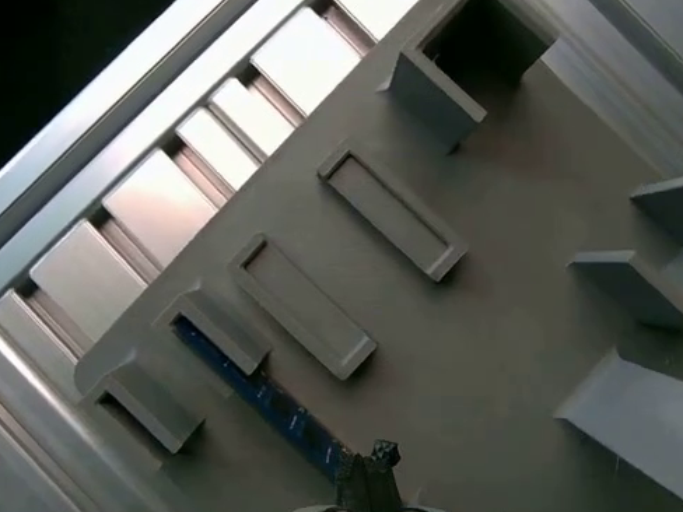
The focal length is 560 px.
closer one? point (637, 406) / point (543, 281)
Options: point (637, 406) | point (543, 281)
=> point (637, 406)
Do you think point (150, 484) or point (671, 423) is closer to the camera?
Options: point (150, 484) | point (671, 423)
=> point (671, 423)
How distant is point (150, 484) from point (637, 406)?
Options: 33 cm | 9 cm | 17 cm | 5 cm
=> 17 cm
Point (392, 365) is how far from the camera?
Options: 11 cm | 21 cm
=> 21 cm
